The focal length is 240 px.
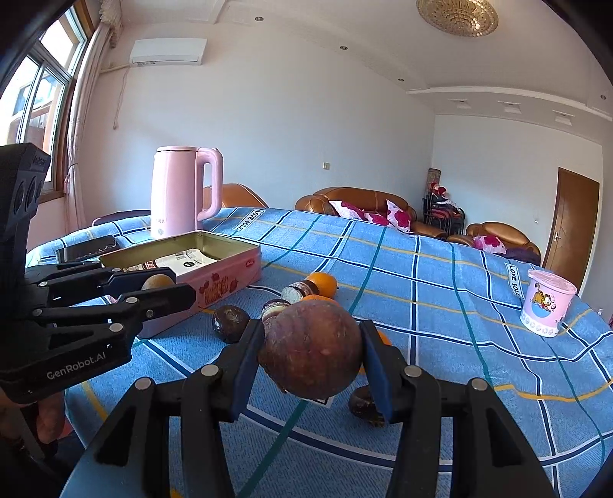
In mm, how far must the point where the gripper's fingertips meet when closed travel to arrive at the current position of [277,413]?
67

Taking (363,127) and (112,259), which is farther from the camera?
(363,127)

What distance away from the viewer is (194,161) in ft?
1.454

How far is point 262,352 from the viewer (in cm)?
10.0

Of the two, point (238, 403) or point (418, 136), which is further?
point (418, 136)

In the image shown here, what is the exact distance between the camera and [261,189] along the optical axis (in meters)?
2.489

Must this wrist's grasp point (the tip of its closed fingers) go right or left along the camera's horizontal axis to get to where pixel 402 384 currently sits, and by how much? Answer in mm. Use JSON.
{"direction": "right", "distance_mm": 31}

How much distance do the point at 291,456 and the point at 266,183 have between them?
263.8 centimetres

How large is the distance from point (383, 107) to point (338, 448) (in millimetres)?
3946

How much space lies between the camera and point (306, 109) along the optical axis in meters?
2.394

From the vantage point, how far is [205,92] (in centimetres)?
175.7

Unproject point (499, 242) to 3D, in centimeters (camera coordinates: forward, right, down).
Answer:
(249.8, 266.3, -30.3)

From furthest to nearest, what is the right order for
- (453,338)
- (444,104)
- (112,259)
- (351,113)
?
(444,104)
(351,113)
(112,259)
(453,338)

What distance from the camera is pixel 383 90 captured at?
9.240 ft

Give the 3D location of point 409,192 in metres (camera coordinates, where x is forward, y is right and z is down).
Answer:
(3.759, 1.764, -1.268)

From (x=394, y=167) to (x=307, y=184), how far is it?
1660 millimetres

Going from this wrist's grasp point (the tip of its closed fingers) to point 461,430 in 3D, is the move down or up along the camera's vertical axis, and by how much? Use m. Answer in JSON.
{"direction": "down", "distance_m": 0.016}

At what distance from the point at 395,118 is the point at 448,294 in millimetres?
3865

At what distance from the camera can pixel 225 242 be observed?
361mm

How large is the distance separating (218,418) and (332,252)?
0.391 meters

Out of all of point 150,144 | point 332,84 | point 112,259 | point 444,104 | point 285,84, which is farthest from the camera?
point 444,104

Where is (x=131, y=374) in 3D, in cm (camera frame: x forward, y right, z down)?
(13.1, -14.1, 8.8)

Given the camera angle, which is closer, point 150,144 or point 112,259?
point 112,259

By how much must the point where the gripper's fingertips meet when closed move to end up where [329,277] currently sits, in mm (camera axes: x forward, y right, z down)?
(162, 24, -20)

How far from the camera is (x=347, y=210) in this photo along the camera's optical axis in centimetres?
244.4

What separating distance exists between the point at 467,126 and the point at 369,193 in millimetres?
2632

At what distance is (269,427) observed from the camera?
0.122 meters
